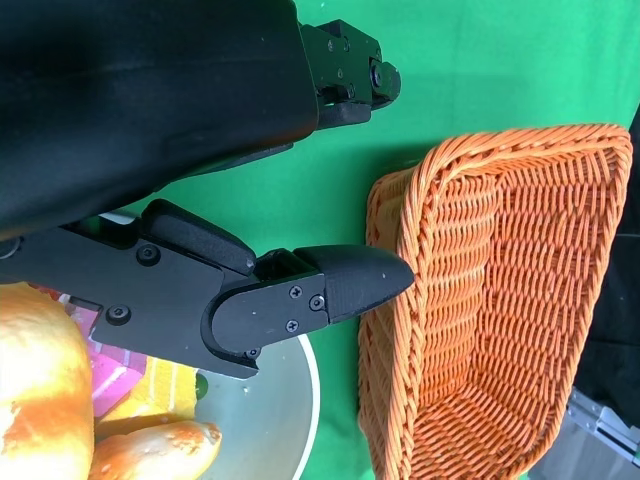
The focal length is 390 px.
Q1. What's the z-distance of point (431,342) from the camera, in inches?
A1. 12.9 inches

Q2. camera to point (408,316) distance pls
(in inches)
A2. 7.8 inches

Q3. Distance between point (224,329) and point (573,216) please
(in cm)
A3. 28.2 centimetres

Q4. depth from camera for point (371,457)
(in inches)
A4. 11.5 inches

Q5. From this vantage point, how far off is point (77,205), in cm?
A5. 6.5 centimetres

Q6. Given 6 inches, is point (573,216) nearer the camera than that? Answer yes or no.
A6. No

